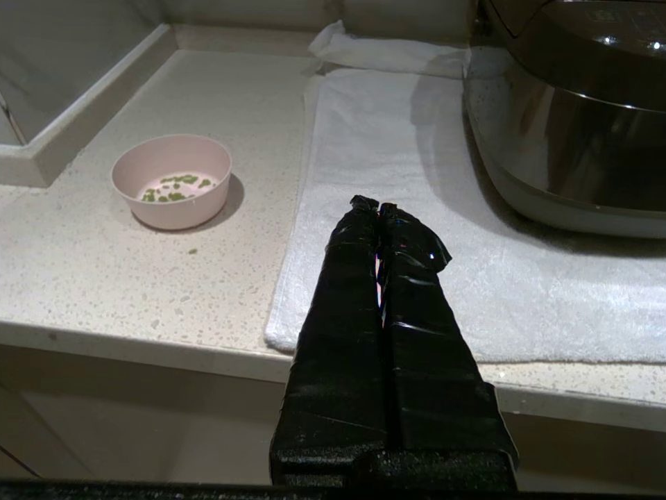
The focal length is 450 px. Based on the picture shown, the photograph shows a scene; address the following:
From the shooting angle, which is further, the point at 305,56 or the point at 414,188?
the point at 305,56

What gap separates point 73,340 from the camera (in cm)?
38.1

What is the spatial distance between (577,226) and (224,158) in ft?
1.164

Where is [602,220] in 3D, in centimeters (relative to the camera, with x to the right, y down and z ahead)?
(23.1, -2.5, 38.8)

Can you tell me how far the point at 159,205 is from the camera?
1.390 feet

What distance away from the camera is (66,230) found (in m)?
0.459

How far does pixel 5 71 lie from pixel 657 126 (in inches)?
23.12

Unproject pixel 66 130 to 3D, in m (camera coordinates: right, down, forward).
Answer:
(-0.317, -0.142, 0.535)

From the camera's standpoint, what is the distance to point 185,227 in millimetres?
457

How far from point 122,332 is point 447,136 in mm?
439

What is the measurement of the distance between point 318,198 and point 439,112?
246 mm

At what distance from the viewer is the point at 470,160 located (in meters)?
0.540

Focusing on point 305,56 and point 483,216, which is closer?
point 483,216

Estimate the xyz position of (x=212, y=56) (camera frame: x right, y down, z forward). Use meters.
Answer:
(-0.207, -0.332, 0.779)

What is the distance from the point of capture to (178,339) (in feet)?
1.209

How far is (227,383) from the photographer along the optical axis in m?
0.412

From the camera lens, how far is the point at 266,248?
1.458 feet

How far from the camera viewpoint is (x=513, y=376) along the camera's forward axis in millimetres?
353

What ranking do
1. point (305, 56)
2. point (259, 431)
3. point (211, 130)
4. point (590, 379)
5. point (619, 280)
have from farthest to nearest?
point (305, 56)
point (211, 130)
point (259, 431)
point (619, 280)
point (590, 379)

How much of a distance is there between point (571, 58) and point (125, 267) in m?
0.411

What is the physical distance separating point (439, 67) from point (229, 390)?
55.3cm

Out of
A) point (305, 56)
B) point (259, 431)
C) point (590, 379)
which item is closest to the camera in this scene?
point (590, 379)

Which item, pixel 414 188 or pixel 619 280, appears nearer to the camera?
pixel 619 280
